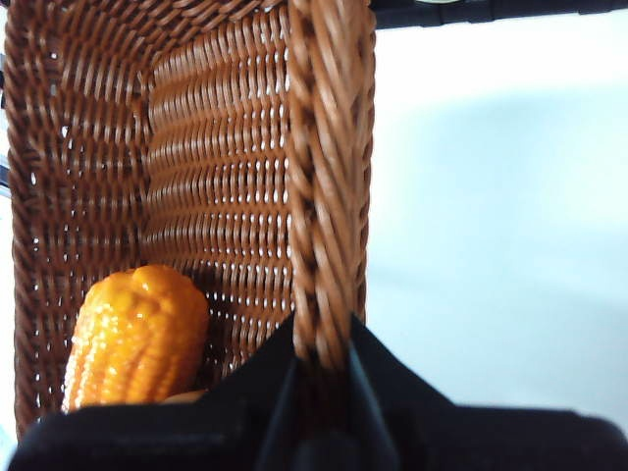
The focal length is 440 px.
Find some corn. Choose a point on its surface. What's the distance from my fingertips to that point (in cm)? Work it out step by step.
Where the fingertips would meet: pixel (325, 340), depth ≈ 12.3 cm
Corn: pixel (137, 339), depth ≈ 17.0 cm
Forward = object depth − fingertip depth = 17.0 − 12.3 = 4.7 cm
Right of the fingertips ≈ -7.1 cm
Down from the fingertips ≈ 1.1 cm
Total distance = √(forward² + right² + down²) = √(4.7² + (-7.1)² + 1.1²) = 8.6 cm
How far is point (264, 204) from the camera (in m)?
0.191
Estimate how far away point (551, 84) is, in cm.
37.0
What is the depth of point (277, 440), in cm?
8.1
